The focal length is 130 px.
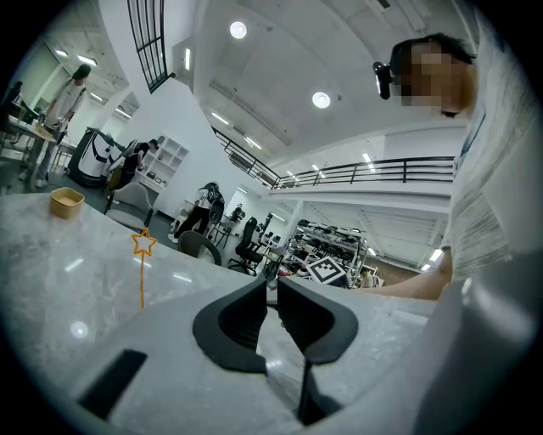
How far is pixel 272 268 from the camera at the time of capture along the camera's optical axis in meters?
3.177

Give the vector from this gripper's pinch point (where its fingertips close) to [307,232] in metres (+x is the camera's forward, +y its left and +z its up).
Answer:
(3.364, -0.993, -0.474)

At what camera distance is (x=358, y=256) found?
7.054 feet

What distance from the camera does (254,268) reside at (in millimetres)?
3144

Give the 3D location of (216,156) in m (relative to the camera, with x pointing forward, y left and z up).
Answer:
(3.382, 1.591, 1.647)

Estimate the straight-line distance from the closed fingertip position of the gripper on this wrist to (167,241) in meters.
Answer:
2.687

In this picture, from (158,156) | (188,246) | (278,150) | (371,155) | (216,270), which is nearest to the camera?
(216,270)

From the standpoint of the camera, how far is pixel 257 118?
18.793 ft

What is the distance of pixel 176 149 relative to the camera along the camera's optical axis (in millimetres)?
2711

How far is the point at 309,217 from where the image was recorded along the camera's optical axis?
16.608 feet

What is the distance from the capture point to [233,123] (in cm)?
683.5

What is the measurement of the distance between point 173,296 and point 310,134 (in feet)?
21.821

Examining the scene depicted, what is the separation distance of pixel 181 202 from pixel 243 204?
11.758 ft

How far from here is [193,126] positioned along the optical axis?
9.385 ft

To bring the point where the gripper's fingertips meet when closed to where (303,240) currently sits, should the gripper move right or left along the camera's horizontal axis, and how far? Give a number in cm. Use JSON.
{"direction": "right", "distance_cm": 87.1}

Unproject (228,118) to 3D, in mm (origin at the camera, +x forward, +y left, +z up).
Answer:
(6551, 2614, 5783)

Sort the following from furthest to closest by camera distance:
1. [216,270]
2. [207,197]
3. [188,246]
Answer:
1. [207,197]
2. [188,246]
3. [216,270]

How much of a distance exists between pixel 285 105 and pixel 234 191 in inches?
171.34

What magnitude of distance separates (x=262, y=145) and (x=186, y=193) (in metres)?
6.252

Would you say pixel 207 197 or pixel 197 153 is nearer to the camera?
pixel 207 197

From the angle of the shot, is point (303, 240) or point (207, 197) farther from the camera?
point (303, 240)

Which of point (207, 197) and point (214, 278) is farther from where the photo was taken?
point (207, 197)

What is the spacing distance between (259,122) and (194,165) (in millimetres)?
4844

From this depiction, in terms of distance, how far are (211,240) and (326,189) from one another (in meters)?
3.535

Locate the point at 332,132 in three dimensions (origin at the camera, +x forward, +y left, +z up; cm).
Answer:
(453.8, -251.9, 335.3)

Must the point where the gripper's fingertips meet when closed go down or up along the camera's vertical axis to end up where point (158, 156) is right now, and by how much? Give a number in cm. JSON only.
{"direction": "up", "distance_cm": 152.0}

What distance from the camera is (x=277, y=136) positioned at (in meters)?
6.408
